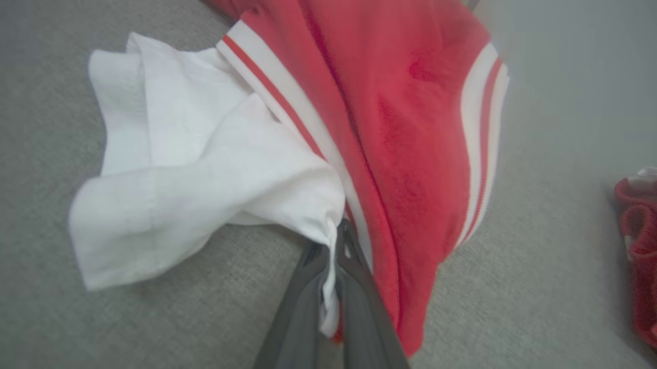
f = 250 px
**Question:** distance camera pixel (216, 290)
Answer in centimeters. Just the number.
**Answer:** 9.3

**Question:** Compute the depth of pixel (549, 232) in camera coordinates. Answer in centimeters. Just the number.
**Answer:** 15.0

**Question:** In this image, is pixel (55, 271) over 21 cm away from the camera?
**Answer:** no

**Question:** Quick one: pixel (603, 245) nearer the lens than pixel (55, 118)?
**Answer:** no

